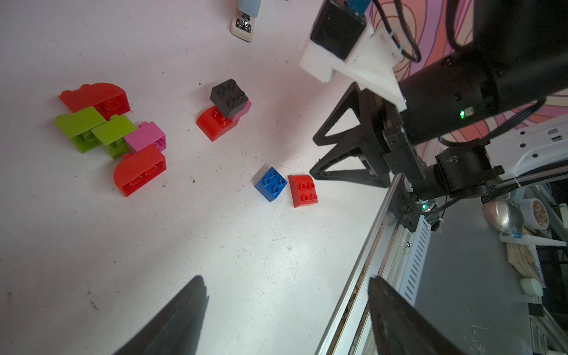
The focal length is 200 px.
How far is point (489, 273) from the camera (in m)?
0.485
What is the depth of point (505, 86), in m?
0.141
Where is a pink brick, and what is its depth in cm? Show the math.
Position in the image: (148, 135)
Edge pixels: (143, 121), (145, 147)
Apparent size = √((145 − 143)² + (147 − 121)²) = 26 px
True size ≈ 2.6 cm
Depth = focal length × true size / apparent size = 200 × 2.6 / 26 = 20.0 cm
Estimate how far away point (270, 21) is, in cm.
41.3
